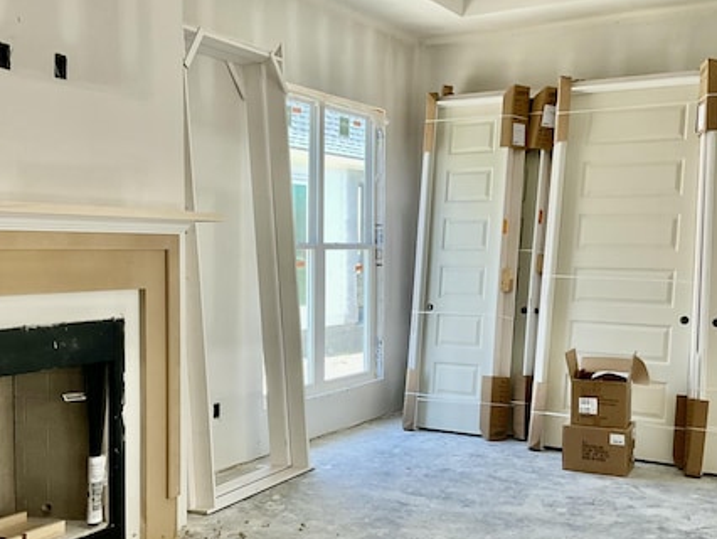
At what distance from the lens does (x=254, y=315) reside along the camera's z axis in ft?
16.4

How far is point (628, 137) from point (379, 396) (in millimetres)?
2583

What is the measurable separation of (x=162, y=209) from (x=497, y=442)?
10.5 feet

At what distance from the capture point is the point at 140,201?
138 inches

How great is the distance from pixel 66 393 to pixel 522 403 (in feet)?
10.9

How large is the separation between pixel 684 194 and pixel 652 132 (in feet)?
1.49

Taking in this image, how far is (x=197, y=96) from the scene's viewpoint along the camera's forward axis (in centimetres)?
453

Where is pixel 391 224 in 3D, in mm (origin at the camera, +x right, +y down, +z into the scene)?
(250, -342, 6357)

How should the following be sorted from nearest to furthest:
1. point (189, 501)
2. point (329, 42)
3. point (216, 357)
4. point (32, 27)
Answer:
point (32, 27) → point (189, 501) → point (216, 357) → point (329, 42)

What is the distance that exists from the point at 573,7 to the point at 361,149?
1.74m

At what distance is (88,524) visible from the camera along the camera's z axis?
130 inches

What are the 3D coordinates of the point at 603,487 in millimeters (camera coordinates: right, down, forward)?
(1364, 1217, 4570)

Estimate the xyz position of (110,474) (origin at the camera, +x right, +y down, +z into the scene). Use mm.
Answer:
(-1044, 860, 3360)

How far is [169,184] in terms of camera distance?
3.65 m

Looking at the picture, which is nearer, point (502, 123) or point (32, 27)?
point (32, 27)

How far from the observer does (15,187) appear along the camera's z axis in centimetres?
296

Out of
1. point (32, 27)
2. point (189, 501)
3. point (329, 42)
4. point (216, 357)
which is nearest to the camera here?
point (32, 27)

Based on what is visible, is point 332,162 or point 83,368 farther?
point 332,162

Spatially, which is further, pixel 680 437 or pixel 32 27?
pixel 680 437

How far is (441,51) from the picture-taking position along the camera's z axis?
21.7ft

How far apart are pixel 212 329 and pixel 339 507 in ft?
4.26

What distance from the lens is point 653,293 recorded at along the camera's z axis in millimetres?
5265

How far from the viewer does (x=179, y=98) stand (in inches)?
146
